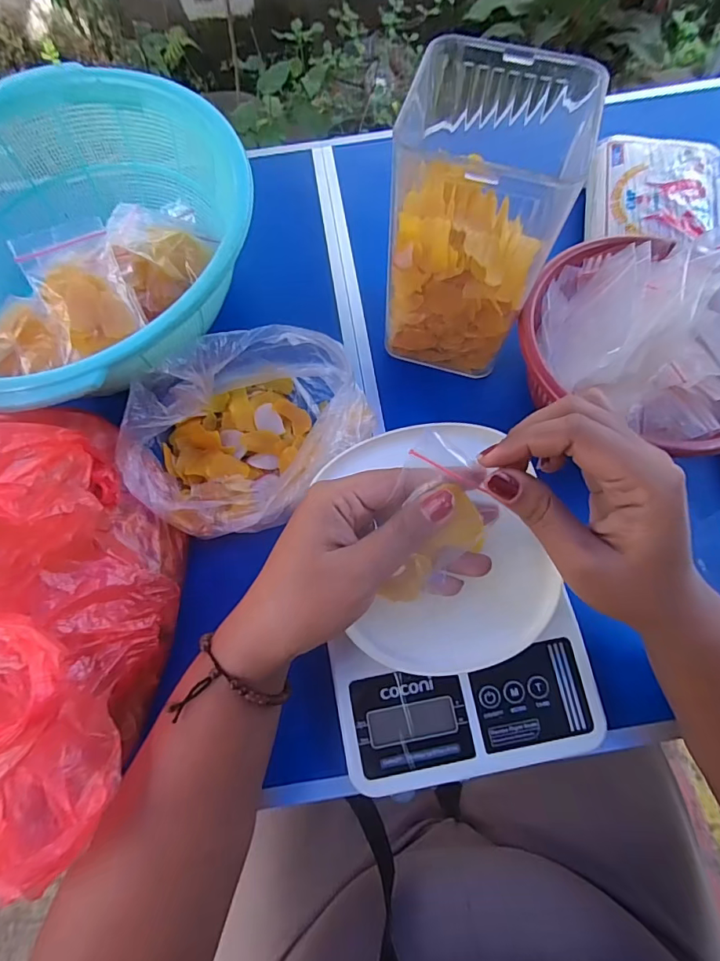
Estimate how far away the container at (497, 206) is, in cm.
33.3
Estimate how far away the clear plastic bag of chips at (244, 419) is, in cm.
34.2
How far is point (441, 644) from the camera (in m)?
0.28
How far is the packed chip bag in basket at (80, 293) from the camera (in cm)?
33.6
